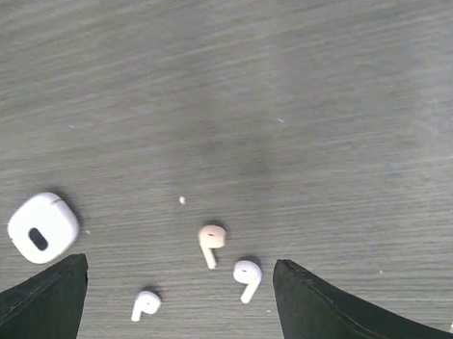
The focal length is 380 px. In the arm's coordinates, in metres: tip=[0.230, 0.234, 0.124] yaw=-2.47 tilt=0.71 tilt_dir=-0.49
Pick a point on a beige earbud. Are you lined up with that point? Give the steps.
Beige earbud: pixel (210, 234)
Spot straight below the gripper: (235, 216)
Offset right in the picture ≈ -0.014 m
Offset up in the picture ≈ -0.011 m
Picture right, in the arm's axes = (cos(yaw), sin(yaw)) = (cos(-2.47), sin(-2.47)) = (-0.783, -0.622)
Picture up, in the arm's axes = (-sin(yaw), cos(yaw)) = (0.622, -0.783)
Move = offset right · picture right + offset up · picture up = -0.014 · (-0.783, -0.622) + (-0.011) · (0.622, -0.783) = (0.004, 0.017) m
New position = tip + move = (0.230, 0.234) + (0.004, 0.017) = (0.234, 0.251) m
Distance to move = √(0.004² + 0.017²) = 0.017 m
Lined up (within 0.02 m)? 0.017 < 0.02, so yes
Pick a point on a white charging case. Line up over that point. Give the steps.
White charging case: pixel (43, 226)
Spot straight below the gripper: (235, 216)
Offset right in the picture ≈ -0.132 m
Offset up in the picture ≈ -0.012 m
Picture right, in the arm's axes = (cos(yaw), sin(yaw)) = (cos(-2.47), sin(-2.47)) = (-0.783, -0.622)
Picture up, in the arm's axes = (-sin(yaw), cos(yaw)) = (0.622, -0.783)
Move = offset right · picture right + offset up · picture up = -0.132 · (-0.783, -0.622) + (-0.012) · (0.622, -0.783) = (0.096, 0.092) m
New position = tip + move = (0.230, 0.234) + (0.096, 0.092) = (0.326, 0.326) m
Distance to move = √(0.096² + 0.092²) = 0.133 m
Lined up to begin with (within 0.02 m)? 0.133 ≥ 0.02, so no
